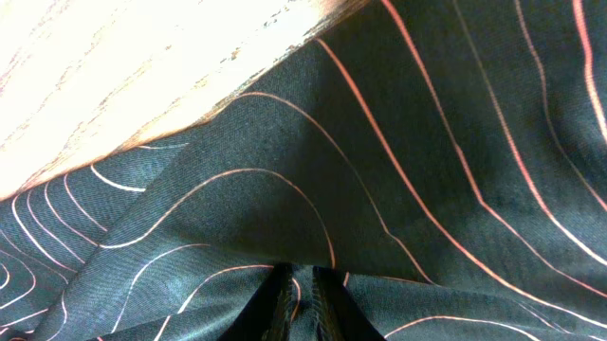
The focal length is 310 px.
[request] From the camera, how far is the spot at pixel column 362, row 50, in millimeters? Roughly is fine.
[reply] 70
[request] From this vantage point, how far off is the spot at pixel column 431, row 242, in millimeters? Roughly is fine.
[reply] 84
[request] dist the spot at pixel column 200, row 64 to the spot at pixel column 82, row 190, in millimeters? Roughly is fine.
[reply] 62
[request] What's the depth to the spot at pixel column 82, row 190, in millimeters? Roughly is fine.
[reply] 99
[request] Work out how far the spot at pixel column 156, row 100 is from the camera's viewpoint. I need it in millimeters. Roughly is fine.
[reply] 79
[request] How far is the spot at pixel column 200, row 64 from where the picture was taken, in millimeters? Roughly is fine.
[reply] 73
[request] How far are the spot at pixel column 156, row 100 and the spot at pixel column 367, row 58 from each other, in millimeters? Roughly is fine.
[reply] 54
